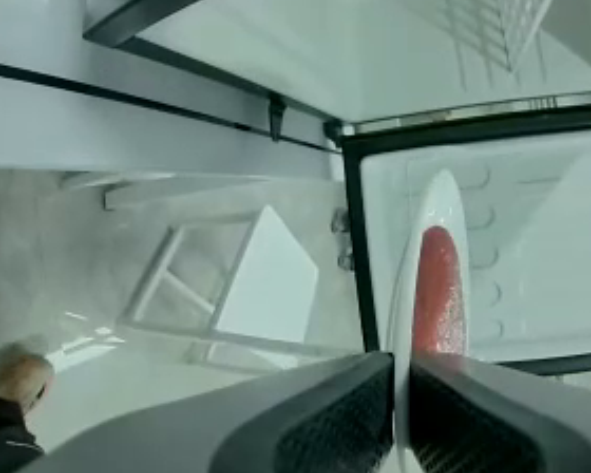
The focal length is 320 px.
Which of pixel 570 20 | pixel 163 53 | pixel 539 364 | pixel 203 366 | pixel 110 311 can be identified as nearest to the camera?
pixel 163 53

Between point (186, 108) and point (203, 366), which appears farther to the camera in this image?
point (203, 366)

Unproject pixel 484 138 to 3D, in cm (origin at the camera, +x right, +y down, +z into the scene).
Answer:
(25.0, -13.2, 36.7)

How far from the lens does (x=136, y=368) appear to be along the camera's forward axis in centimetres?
102.6

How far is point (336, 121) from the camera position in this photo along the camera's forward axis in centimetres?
46.0

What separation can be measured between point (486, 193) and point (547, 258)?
13.2 cm

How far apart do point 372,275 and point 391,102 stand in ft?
0.84

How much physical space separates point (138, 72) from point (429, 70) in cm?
36.4

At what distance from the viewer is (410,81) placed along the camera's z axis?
404 millimetres

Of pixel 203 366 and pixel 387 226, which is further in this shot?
pixel 203 366

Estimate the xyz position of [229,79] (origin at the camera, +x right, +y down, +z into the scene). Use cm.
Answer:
(-7.0, -14.7, 29.5)

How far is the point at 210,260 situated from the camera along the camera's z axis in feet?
4.53

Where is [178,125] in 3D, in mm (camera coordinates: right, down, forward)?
(-104, -91, 274)

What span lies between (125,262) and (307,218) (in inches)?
46.50

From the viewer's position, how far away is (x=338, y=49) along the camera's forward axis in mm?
414

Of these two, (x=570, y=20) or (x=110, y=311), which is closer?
(x=570, y=20)

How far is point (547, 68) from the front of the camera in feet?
1.00

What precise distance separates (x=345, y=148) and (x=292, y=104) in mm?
111

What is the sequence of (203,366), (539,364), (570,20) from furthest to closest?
(203,366) → (539,364) → (570,20)

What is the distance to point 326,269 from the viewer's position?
7.241 feet

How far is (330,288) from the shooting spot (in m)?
2.24

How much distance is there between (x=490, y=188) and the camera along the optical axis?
38.2 cm

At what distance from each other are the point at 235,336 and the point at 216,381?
2.256 feet
